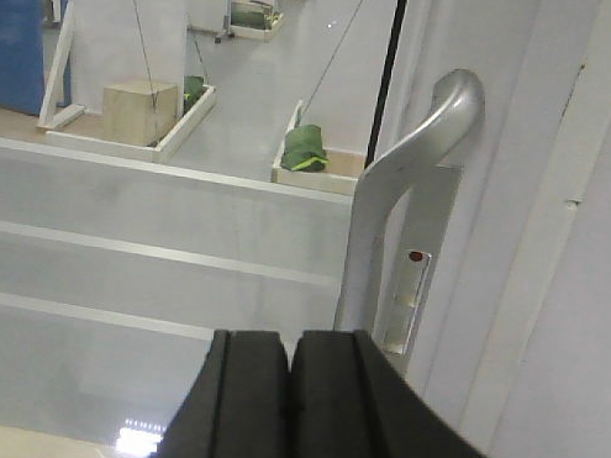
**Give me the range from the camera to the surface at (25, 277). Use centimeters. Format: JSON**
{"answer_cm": 46.2}

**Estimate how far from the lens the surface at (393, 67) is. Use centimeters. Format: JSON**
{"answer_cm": 37.8}

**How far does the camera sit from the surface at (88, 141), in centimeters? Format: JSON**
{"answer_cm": 41.7}

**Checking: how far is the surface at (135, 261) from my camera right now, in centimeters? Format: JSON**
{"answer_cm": 44.4}

